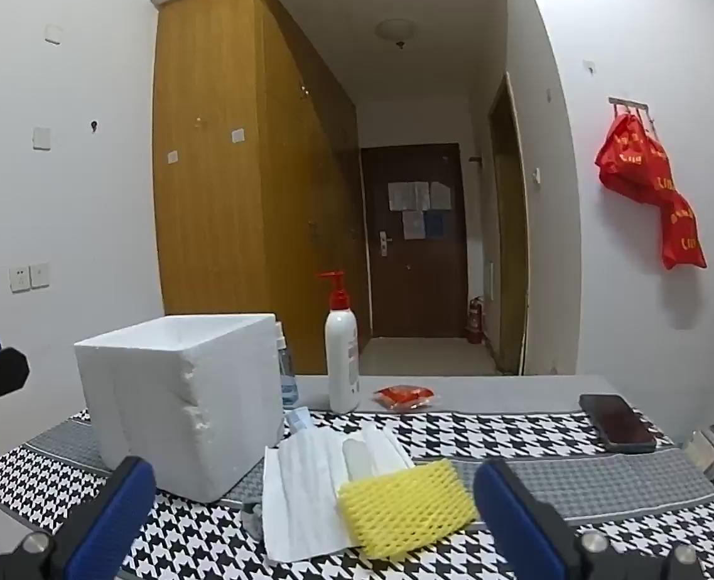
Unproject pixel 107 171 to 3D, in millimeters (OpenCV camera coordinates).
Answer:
(-1054, -563, 1366)

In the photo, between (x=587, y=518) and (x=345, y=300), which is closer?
(x=587, y=518)

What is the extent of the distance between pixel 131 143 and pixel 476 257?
3341 millimetres

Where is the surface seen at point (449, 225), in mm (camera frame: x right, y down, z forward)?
(970, -689, 3941)

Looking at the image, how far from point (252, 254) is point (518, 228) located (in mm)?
2021

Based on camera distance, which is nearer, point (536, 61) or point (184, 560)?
point (184, 560)

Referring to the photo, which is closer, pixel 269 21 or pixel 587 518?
pixel 587 518

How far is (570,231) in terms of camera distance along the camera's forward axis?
54.64 inches

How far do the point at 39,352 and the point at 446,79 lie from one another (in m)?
3.767

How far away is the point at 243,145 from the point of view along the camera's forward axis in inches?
62.04

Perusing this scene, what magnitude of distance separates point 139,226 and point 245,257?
1.808ft

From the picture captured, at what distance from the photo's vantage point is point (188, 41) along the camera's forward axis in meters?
1.556

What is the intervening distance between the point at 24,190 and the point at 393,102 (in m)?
3.721

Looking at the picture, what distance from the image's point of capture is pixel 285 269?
1.836 m

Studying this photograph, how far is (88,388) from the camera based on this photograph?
1.109 ft

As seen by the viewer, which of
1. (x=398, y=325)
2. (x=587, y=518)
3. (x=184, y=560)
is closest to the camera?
(x=184, y=560)

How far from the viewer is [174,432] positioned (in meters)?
0.306

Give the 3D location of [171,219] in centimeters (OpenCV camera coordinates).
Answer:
(-87.9, -36.7, 168.7)

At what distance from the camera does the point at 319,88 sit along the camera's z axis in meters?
2.579

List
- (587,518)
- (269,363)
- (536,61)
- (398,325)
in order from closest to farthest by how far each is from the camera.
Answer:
(587,518)
(269,363)
(536,61)
(398,325)

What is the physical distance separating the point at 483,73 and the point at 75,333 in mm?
3249

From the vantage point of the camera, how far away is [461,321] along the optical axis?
13.181ft

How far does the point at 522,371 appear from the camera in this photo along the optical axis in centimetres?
217.7
